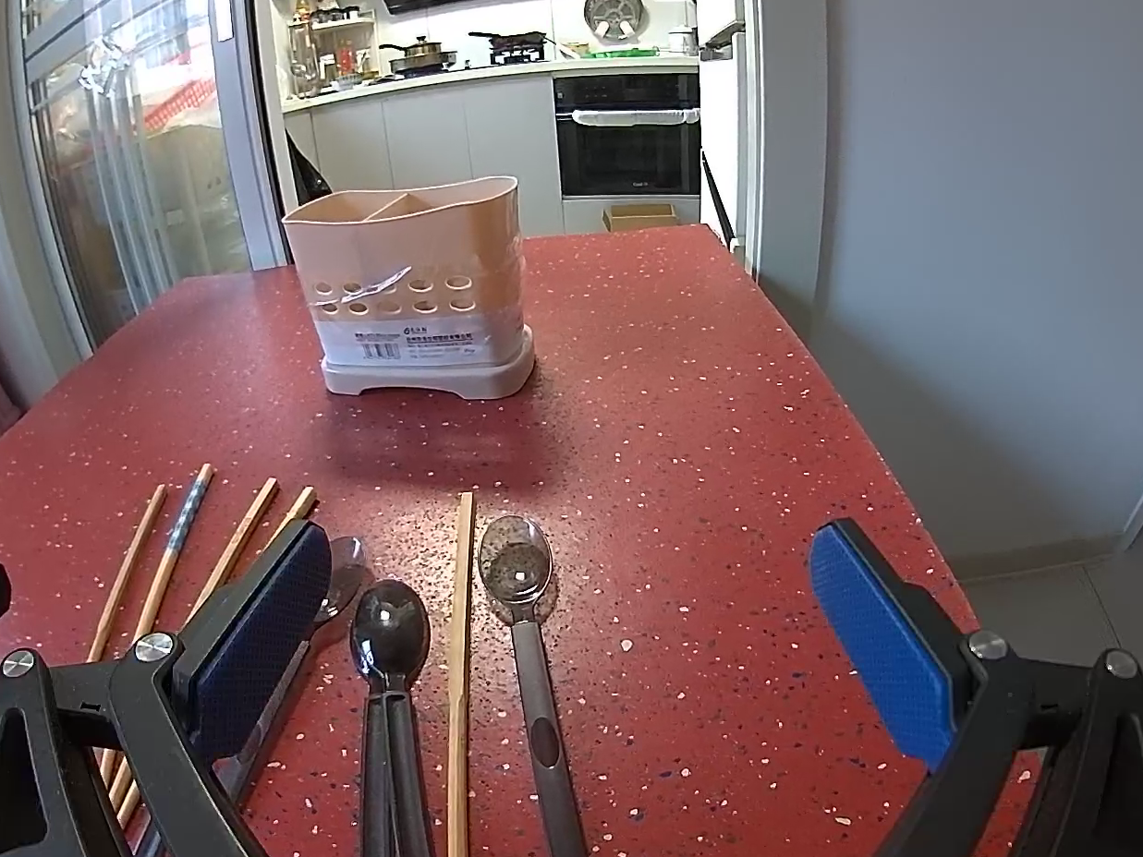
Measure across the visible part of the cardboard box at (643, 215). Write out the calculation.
Real size ≈ 25.8 cm
Opposite edges: (602, 219), (676, 212)
Apparent size = √((676 − 602)² + (219 − 212)²) = 74 px
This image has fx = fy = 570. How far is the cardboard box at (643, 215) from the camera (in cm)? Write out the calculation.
Distance from the camera = focal length × real size ÷ apparent size = 570 × 25.8 ÷ 74 = 198.7 cm
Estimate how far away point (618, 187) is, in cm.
199.7
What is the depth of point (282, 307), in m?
0.555
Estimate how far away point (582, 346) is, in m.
0.425
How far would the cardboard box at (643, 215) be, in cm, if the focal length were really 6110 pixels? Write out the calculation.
Distance from the camera = focal length × real size ÷ apparent size = 6110 × 25.8 ÷ 74 = 2130.2 cm
